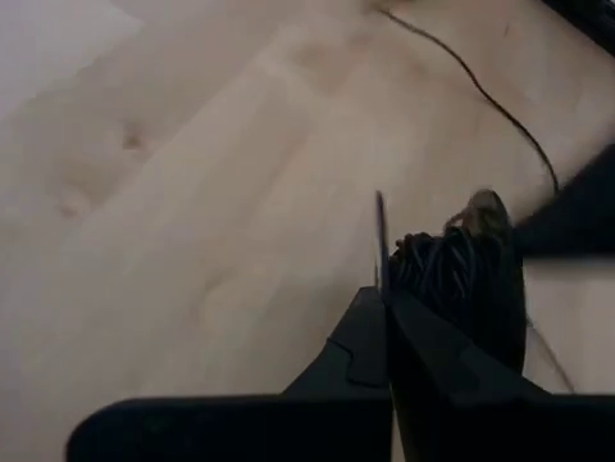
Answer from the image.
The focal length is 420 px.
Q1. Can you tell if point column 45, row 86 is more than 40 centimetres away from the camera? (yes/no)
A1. No

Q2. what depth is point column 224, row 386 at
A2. 13.5 centimetres

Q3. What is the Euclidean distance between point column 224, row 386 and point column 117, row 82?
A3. 12.7 centimetres

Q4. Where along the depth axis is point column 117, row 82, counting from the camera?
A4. 17.5 centimetres

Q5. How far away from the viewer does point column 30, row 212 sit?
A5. 14.0 centimetres

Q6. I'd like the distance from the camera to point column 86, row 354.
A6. 12.6 centimetres

